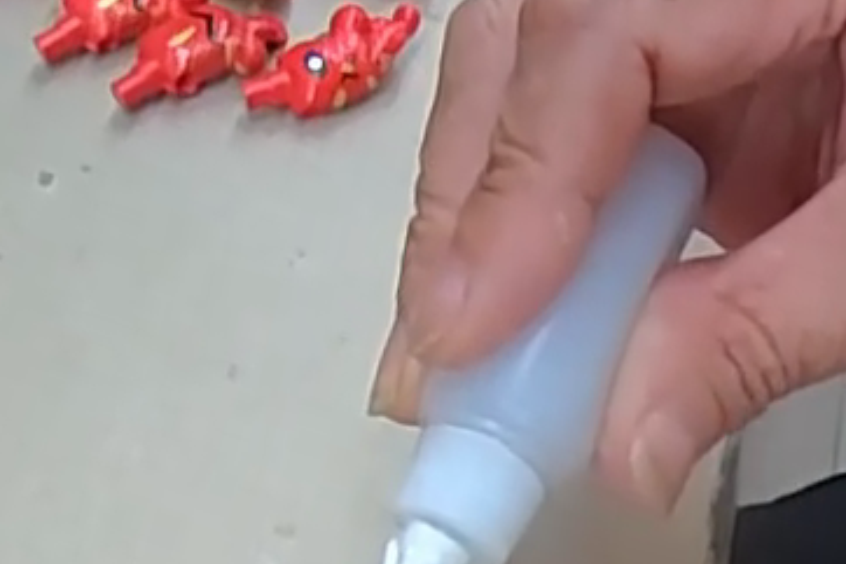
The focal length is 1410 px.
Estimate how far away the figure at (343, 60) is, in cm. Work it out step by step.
Opposite edges: (260, 110), (405, 3)
Real size ≈ 4.1 cm
Size in the image = √((405 - 260)² + (110 - 3)²) = 180 px
Depth = focal length · real size / size in the image = 1410 · 4.1 / 180 = 32.1 cm
